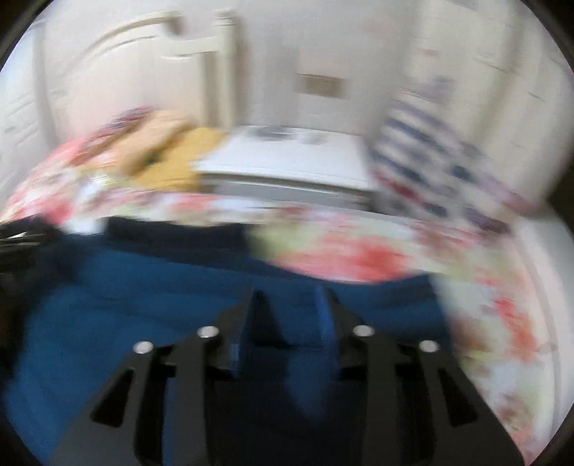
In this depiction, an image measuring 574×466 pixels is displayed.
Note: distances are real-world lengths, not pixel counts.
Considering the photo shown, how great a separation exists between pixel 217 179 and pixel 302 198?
265 millimetres

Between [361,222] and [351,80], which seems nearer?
[361,222]

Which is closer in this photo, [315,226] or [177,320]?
[177,320]

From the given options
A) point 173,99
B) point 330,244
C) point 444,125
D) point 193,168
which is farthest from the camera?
point 173,99

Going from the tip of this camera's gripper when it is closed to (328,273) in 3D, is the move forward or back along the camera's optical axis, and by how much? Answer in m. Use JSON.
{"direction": "forward", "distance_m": 0.077}

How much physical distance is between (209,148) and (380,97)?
706mm

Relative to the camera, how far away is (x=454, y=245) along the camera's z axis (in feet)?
0.773

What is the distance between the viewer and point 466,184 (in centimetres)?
37.7

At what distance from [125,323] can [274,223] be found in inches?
7.17

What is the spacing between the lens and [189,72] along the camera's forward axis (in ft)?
2.236

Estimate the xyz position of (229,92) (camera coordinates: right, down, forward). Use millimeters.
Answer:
(-232, -594, 753)

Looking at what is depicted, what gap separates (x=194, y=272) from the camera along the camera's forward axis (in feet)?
0.452

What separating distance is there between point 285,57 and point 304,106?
0.232 meters

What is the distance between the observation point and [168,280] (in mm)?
133

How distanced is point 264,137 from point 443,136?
0.615 m

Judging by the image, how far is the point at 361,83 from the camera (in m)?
0.691

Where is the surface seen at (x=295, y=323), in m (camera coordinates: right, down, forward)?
(0.006, 0.050, 0.121)

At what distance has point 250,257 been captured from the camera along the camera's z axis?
19.2 centimetres

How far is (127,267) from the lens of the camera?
13.3cm

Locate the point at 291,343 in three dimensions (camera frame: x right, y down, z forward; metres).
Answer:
(0.003, 0.060, 0.115)

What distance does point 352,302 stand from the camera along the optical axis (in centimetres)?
13.6

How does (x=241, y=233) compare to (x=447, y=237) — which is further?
(x=447, y=237)

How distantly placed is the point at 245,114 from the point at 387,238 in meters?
0.864

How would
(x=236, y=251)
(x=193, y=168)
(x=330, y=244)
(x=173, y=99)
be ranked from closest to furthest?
(x=236, y=251) < (x=330, y=244) < (x=193, y=168) < (x=173, y=99)

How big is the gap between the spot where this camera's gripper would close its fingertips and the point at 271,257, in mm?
90

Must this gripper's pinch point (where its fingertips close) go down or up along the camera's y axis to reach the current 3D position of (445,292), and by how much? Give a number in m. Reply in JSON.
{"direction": "down", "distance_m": 0.024}

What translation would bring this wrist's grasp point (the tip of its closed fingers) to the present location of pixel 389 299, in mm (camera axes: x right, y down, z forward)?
(70, 7, 8)
